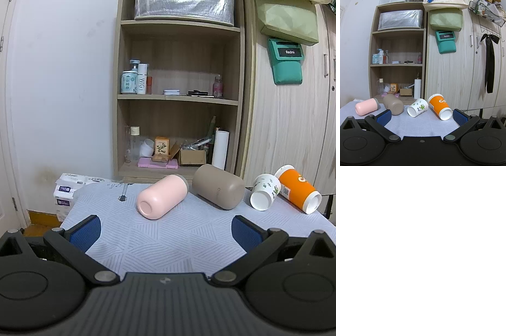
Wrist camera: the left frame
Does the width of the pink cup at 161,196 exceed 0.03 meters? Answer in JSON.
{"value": true}
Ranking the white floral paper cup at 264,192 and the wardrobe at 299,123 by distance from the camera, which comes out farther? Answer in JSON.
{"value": "wardrobe"}
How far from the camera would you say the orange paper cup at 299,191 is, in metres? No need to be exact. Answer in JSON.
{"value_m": 0.42}
